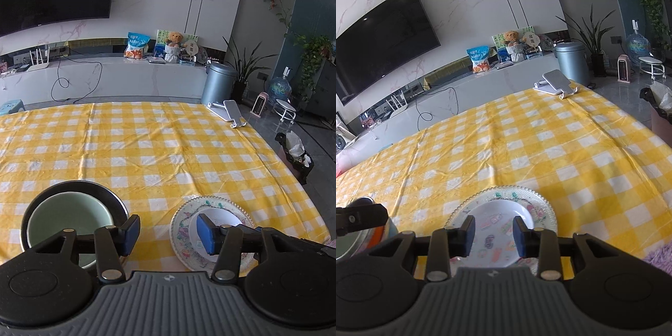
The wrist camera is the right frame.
**What is the distance between the camera and the small white plate @ [497, 232]? Tell me briefly.**
Estimated at 219 mm.

**How much is the distance from the larger patterned plate @ [542, 210] to the small white plate @ [497, 232]? Tell me briefly.**
About 59 mm.

**Now determine: the larger patterned plate @ [542, 210] or the surface at [521, 31], which is farther from the camera? Tell me briefly.**
Probably the surface at [521, 31].

